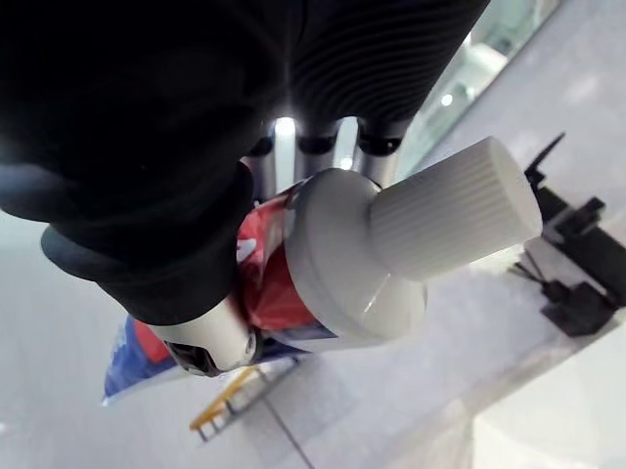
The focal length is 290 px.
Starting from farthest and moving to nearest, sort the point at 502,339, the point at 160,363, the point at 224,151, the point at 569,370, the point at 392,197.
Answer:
1. the point at 502,339
2. the point at 569,370
3. the point at 160,363
4. the point at 392,197
5. the point at 224,151

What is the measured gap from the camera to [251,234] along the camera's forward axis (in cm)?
11.5

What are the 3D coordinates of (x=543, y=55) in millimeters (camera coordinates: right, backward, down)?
(318, -390, -254)

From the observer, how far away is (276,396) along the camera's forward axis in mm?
690

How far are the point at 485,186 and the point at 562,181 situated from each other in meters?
0.440

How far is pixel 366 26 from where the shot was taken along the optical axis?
0.072 m

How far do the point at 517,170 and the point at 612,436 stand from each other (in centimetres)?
37.9

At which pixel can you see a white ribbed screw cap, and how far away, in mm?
(456, 215), 75 mm

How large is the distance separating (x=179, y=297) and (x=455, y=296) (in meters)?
0.475

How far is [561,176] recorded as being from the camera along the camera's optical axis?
38.8cm

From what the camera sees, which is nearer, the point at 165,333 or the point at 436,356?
the point at 165,333

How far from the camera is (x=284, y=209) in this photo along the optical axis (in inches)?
3.87

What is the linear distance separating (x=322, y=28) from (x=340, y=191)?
42mm

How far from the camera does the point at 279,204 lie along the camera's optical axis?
0.335 ft

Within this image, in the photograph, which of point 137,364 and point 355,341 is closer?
point 355,341

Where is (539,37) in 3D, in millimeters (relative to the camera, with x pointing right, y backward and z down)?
(313, -390, -278)

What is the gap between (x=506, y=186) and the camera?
0.232 feet

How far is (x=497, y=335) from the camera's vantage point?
43.4 cm
